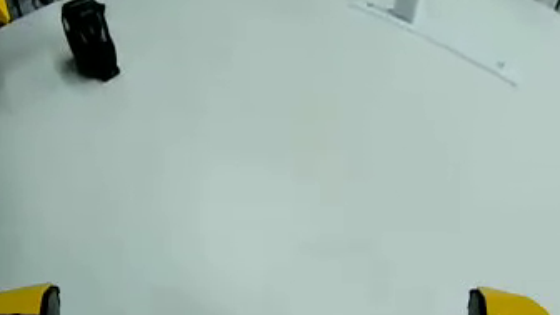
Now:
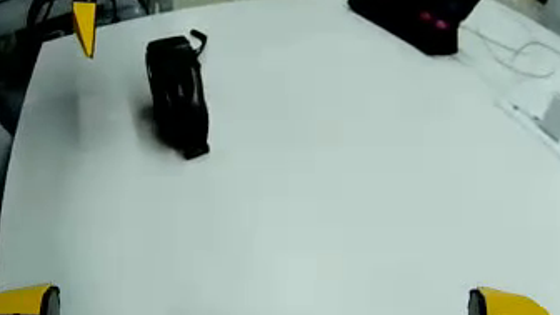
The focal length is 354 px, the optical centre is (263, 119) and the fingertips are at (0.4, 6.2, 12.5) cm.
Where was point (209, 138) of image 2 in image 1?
[118, 63]
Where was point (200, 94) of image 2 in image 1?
[106, 32]
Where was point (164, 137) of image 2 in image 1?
[83, 71]
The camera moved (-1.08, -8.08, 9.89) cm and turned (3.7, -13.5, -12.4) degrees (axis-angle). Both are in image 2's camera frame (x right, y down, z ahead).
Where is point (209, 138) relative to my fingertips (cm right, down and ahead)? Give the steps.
Same point in image 1: (118, 63)
Lens distortion: too large to triangulate
Depth by eye ≈ 33.0 cm
Right of the camera = (x - centre x) * depth / focal length = (209 - 263) * 33.0 / 354 = -5.0 cm
Down from the camera = (y - centre y) * depth / focal length = (138 - 119) * 33.0 / 354 = 1.8 cm
Offset = (right, down, depth) - fingertips = (-5.0, 1.8, 33.0) - (0.4, 6.2, 12.5) = (-5.4, -4.4, 20.5) cm
Between the fingers? no
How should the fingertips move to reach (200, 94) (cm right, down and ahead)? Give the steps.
Same point in image 1: (106, 32)
Lens distortion: too large to triangulate
Depth by eye ≈ 31.1 cm
Right of the camera = (x - centre x) * depth / focal length = (200 - 263) * 31.1 / 354 = -5.5 cm
Down from the camera = (y - centre y) * depth / focal length = (94 - 119) * 31.1 / 354 = -2.2 cm
Offset = (right, down, depth) - fingertips = (-5.5, -2.2, 31.1) - (0.4, 6.2, 12.5) = (-5.9, -8.4, 18.6) cm
Between the fingers? no
